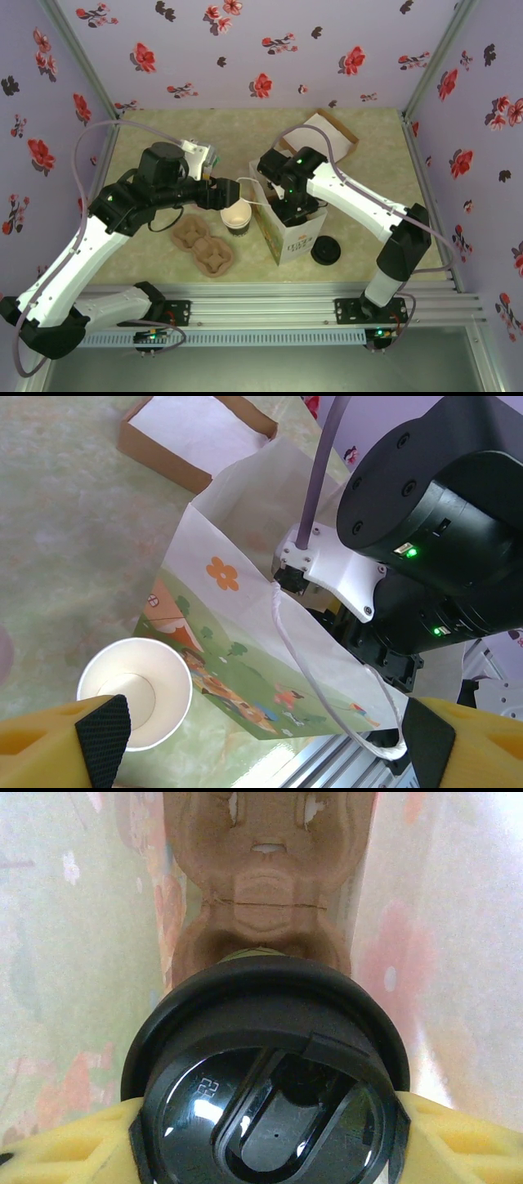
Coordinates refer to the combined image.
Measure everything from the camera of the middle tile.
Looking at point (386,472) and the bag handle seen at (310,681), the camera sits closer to point (386,472).
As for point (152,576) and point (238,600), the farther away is point (152,576).
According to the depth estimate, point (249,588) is 7.5 in from the camera.
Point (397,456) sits 5.0 in from the camera.
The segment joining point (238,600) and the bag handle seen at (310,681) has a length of 3.1 in.
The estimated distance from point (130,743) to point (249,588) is 6.9 in.
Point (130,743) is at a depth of 10.2 in.
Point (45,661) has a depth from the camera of 13.5 in.
